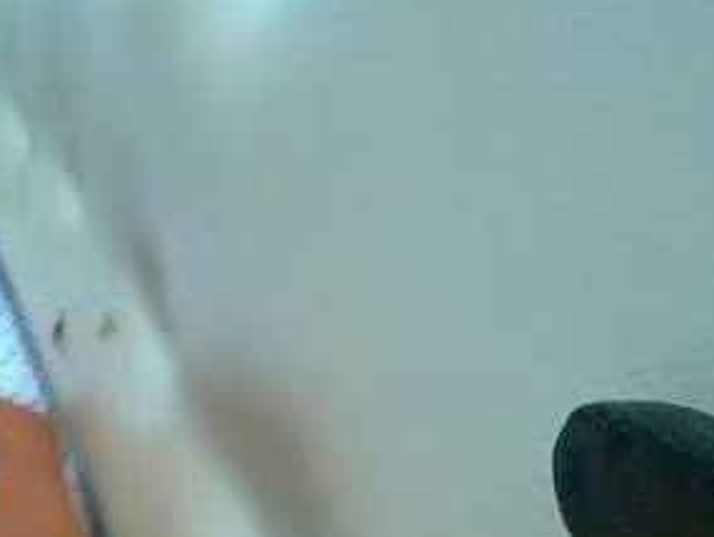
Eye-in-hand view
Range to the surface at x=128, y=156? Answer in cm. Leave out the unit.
36.4

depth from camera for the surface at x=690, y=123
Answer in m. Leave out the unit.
0.123

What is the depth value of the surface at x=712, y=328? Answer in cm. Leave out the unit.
11.9

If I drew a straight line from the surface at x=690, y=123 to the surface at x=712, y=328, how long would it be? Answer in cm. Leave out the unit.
2.4

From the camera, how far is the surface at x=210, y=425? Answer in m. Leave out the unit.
0.288

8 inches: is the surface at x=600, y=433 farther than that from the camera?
no

